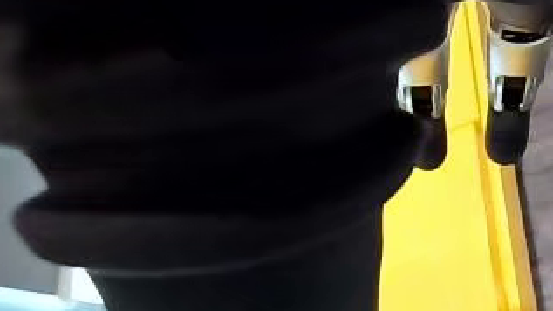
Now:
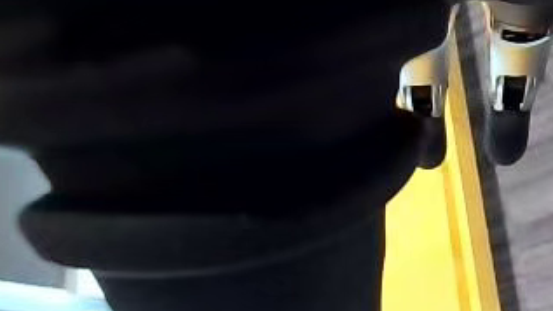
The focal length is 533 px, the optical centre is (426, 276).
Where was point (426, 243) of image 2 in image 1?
[463, 263]
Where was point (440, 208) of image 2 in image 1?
[479, 226]
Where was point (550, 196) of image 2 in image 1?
out of view
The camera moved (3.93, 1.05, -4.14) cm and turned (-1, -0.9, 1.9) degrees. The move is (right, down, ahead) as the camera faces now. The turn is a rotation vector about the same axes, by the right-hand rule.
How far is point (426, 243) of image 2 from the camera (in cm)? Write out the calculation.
In image 1: (463, 263)
Lens distortion: small
Corrected for the turn = (463, 263) rotated by (1, 0.9, -1.9) degrees = (471, 252)
Shift in x = 471 − 426 = 45 px
Pixels from centre = 471 − 426 = 45 px
Depth = (focal length × move right − pixels from centre × move ahead) ÷ shift = (533 × 3.93 − 45 × (-4.14)) ÷ 45 = (2094.69 − (-186.3)) ÷ 45 = 2280.99 ÷ 45 = 50.7 cm
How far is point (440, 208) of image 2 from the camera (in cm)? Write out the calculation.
In image 1: (479, 226)
Lens distortion: small
Corrected for the turn = (479, 226) rotated by (1, 0.9, -1.9) degrees = (486, 215)
Shift in x = 486 − 440 = 46 px
Pixels from centre = 486 − 426 = 60 px
Depth = (focal length × move right − pixels from centre × move ahead) ÷ shift = (533 × 3.93 − 60 × (-4.14)) ÷ 46 = (2094.69 − (-248.4)) ÷ 46 = 2343.09 ÷ 46 = 50.9 cm
